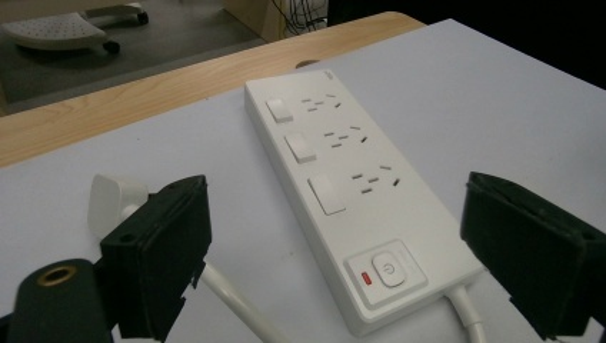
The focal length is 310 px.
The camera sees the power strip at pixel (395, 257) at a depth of 17 centimeters.
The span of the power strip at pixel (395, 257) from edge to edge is 9 centimeters.
